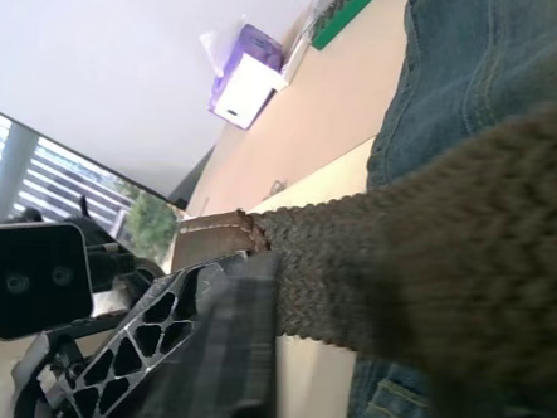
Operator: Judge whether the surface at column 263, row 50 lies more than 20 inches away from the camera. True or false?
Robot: true
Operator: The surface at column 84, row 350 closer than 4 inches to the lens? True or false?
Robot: false
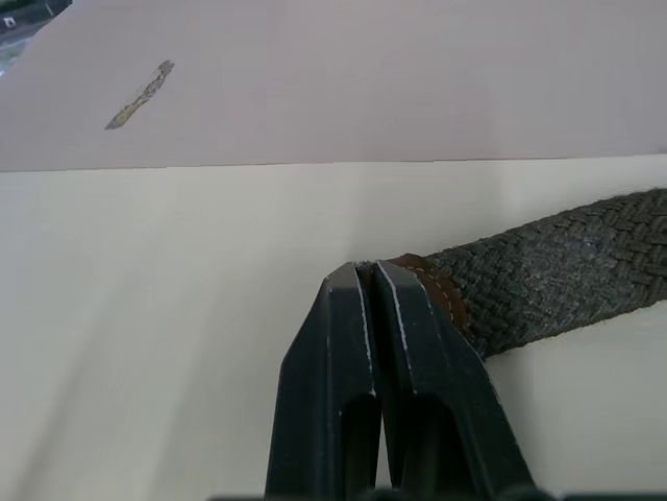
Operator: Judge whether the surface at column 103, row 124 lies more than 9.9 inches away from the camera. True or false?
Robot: false
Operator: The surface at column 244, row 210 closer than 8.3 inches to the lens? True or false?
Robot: true
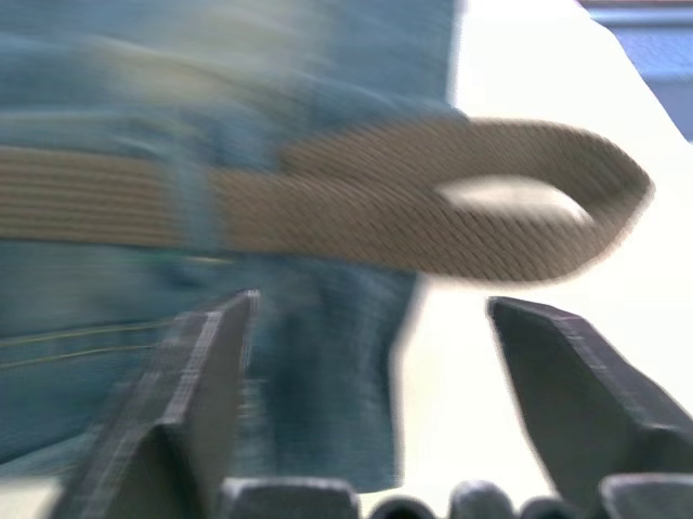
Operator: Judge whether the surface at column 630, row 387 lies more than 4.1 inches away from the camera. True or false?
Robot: false
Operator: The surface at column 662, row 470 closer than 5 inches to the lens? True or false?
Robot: true
